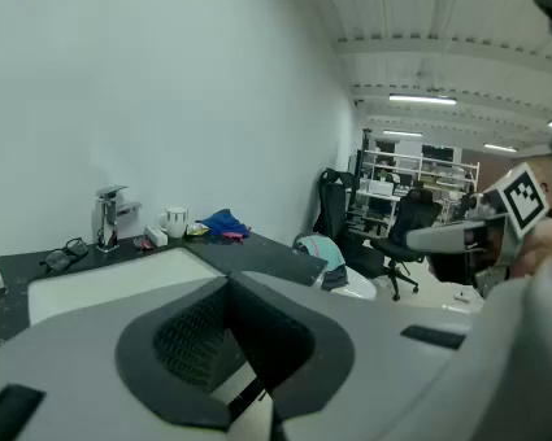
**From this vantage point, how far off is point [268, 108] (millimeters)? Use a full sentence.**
The camera's distance to point [268, 108] comes out to 1028 mm.

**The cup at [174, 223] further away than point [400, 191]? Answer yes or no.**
no

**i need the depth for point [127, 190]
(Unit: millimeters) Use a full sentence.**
Point [127, 190] has a depth from the camera of 476 mm.

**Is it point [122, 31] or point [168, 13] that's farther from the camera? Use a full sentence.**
Seen from the camera, of point [122, 31] and point [168, 13] the further one is point [168, 13].

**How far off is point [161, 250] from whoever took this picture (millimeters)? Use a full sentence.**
In this image, the depth of point [161, 250] is roughly 503 mm.

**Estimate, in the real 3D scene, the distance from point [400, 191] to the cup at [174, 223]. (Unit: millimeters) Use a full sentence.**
The distance of point [400, 191] from the cup at [174, 223] is about 6515 mm.

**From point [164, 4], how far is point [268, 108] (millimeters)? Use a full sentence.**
The straight-line distance between point [164, 4] and point [268, 108] is 767 mm.

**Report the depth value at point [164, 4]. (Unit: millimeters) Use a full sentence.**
Point [164, 4] is at a depth of 323 mm.

